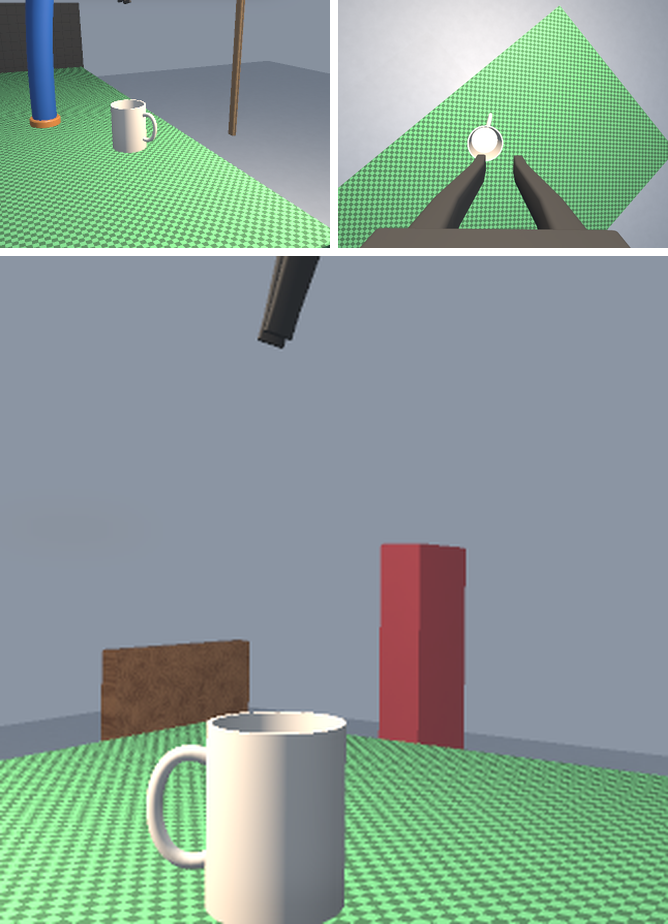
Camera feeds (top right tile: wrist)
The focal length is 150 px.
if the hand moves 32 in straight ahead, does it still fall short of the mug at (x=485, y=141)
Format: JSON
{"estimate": false}

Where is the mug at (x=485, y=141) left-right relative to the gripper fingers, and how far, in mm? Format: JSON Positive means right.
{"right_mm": -47}

